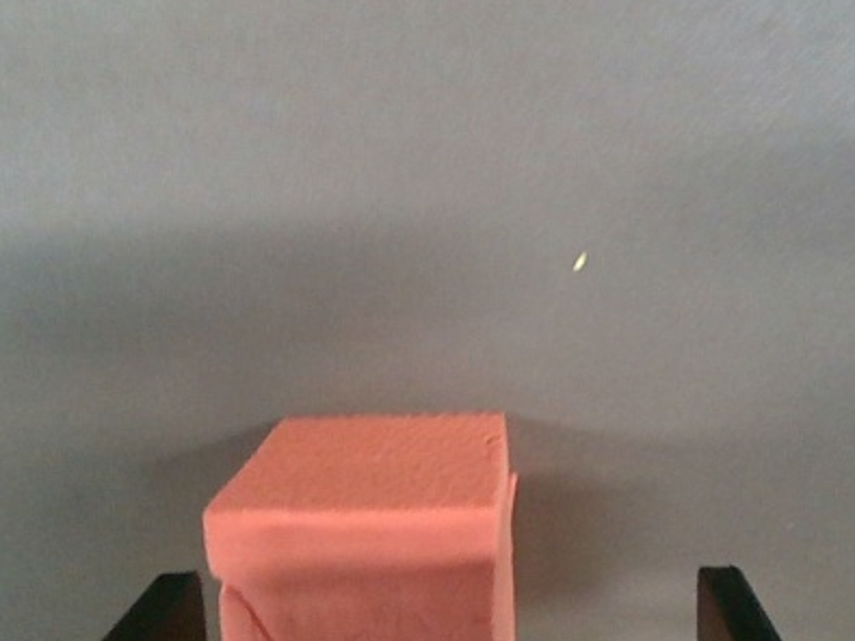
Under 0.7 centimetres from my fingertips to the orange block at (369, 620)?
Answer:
no
